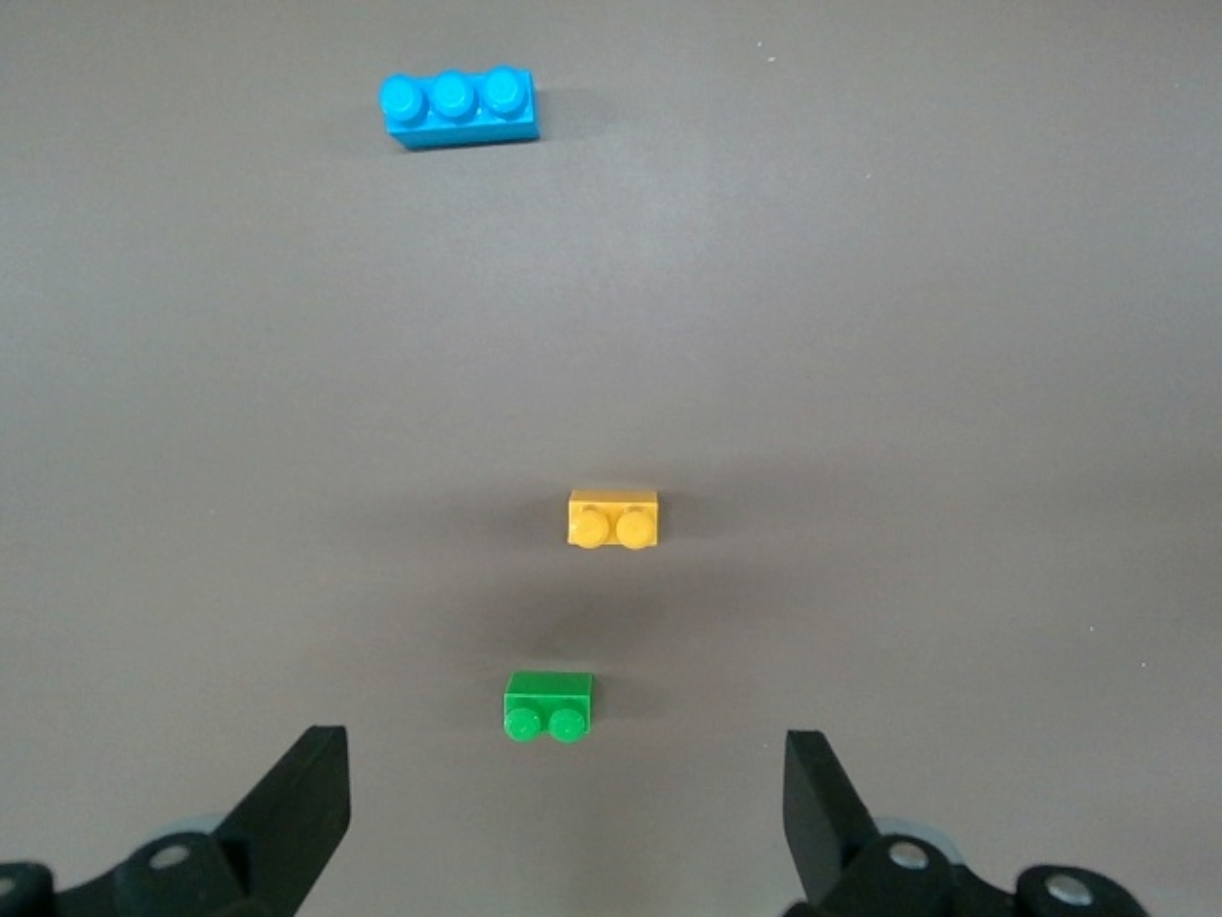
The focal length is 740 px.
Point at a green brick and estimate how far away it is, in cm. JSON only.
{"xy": [547, 709], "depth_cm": 53.4}
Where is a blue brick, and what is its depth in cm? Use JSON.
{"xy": [461, 104], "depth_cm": 45.1}
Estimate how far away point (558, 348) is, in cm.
52.5
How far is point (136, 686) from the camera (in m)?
0.571
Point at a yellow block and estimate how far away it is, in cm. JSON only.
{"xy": [615, 520], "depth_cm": 50.9}
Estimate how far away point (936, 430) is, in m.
0.537
